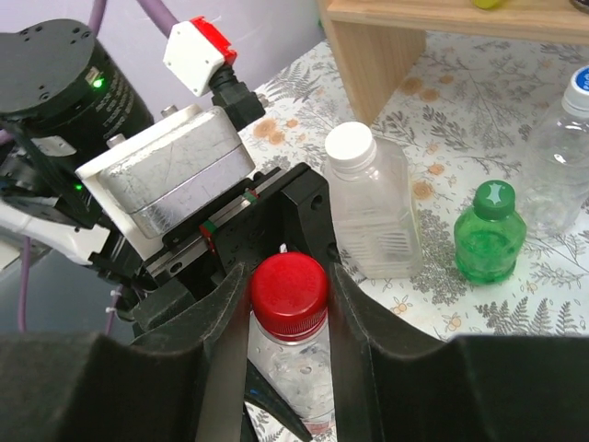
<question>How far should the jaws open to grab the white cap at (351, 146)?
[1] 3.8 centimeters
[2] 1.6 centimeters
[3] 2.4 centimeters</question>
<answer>[1] 3.8 centimeters</answer>
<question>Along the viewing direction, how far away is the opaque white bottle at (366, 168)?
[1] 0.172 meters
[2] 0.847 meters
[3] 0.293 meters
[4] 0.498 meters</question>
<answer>[3] 0.293 meters</answer>
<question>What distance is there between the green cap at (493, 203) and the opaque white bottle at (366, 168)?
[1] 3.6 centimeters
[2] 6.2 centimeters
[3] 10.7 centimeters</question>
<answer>[3] 10.7 centimeters</answer>
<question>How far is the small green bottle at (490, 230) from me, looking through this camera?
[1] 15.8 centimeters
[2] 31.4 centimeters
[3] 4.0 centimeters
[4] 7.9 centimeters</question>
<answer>[2] 31.4 centimeters</answer>
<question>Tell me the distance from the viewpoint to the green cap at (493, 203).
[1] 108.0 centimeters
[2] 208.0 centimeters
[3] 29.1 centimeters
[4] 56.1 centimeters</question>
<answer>[3] 29.1 centimeters</answer>
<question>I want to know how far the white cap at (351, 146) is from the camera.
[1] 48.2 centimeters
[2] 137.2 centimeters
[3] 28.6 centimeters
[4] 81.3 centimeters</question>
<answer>[3] 28.6 centimeters</answer>
